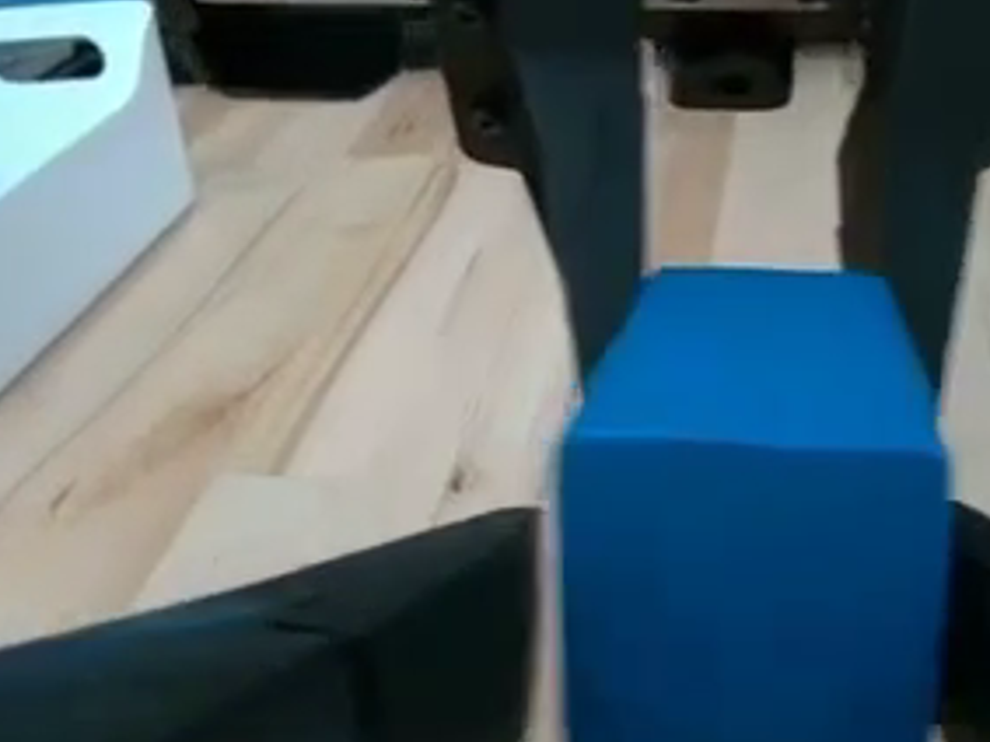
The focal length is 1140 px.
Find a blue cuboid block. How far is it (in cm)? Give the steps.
Location: (757, 456)
Edge pixels: (561, 519), (949, 536)
Size in pixels = √((949 - 561)² + (536 - 519)²) = 388 px
Actual size ≈ 2.9 cm
Distance from the camera = focal length × actual size / size in pixels = 1140 × 2.9 / 388 = 8.5 cm
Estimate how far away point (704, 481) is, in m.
0.084
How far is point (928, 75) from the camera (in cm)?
15.0
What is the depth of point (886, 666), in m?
0.086
